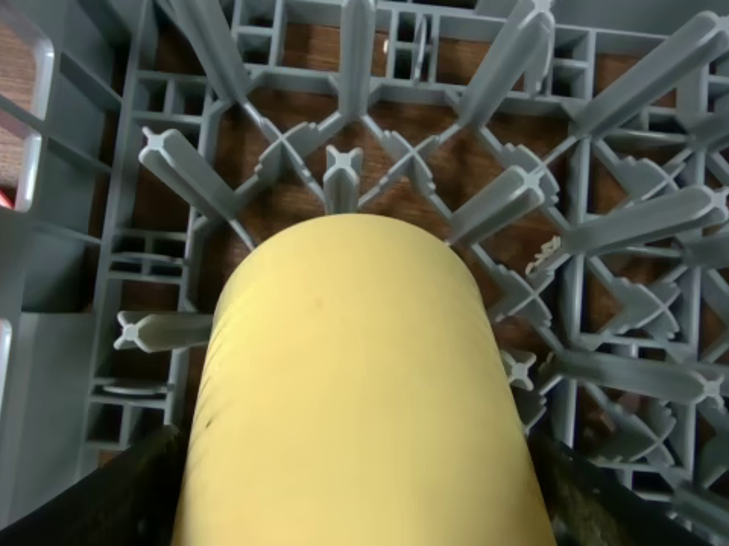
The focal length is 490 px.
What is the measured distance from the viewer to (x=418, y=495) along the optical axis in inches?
2.57

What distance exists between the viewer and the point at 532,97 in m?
0.222

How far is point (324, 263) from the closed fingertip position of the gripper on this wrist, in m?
0.037

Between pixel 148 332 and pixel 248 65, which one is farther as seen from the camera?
pixel 248 65

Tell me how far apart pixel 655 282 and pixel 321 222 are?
0.585ft

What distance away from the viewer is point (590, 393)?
0.212m

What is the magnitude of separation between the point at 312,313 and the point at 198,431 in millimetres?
28

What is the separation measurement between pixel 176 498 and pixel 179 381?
0.404 feet

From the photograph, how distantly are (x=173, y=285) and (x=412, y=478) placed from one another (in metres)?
0.179

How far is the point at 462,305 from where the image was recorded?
0.325 feet

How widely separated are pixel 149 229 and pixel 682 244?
238 millimetres

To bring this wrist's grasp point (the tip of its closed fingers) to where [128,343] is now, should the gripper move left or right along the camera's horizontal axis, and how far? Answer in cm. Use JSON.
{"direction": "left", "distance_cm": 6.2}

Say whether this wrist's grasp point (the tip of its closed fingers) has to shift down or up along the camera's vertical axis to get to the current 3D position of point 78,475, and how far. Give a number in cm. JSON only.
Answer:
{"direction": "down", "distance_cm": 4.9}

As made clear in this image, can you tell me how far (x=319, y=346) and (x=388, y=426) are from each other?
0.059ft

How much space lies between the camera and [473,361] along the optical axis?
0.286ft

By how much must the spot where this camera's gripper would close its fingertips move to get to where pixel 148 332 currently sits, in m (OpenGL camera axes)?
(-0.055, 0.018, -0.035)

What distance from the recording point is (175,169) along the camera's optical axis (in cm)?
14.1

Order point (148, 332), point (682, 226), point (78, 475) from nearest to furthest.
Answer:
point (148, 332)
point (682, 226)
point (78, 475)

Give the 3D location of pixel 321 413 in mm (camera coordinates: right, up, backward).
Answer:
(-6, -21, -73)

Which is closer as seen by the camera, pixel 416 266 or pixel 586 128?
pixel 416 266

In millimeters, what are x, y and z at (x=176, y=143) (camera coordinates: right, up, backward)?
(-54, 37, -138)

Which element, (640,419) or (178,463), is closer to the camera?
(178,463)

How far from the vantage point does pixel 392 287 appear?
93 mm

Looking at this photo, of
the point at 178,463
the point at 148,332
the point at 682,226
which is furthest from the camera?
the point at 682,226

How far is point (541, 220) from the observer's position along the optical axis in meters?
0.227

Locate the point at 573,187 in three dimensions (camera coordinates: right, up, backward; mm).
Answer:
(93, 38, -223)

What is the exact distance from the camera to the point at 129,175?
21.7 cm
